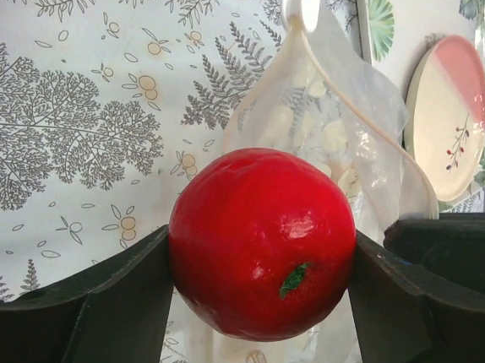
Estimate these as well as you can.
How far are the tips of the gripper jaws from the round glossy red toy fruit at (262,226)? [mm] That's about 46 millimeters.
